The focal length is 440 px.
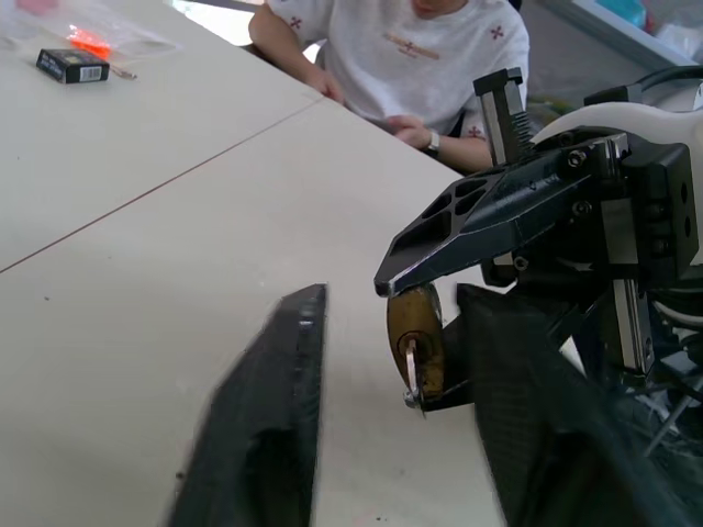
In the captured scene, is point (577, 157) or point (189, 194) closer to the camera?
point (577, 157)

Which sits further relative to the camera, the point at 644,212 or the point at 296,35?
the point at 296,35

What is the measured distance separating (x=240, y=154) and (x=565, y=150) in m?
0.322

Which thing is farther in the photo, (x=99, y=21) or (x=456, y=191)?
(x=99, y=21)

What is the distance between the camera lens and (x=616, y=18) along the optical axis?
121.5cm

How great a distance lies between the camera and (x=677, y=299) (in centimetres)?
22.6

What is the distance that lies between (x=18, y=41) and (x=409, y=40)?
710 mm

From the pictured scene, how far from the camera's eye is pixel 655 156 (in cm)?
11.6

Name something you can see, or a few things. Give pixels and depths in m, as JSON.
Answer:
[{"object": "seated person", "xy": [408, 55], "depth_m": 0.888}]

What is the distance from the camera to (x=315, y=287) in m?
0.115

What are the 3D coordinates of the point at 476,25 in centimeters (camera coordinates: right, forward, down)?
(25.2, 86.2, -48.6)

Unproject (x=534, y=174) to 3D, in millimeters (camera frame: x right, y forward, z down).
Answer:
(49, 115, -25)

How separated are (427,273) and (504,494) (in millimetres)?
45

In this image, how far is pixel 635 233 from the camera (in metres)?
0.120

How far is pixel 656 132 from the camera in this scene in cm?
12.6

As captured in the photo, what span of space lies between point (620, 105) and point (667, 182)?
39 mm

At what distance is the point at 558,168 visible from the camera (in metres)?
0.120

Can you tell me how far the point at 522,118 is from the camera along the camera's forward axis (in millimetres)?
137
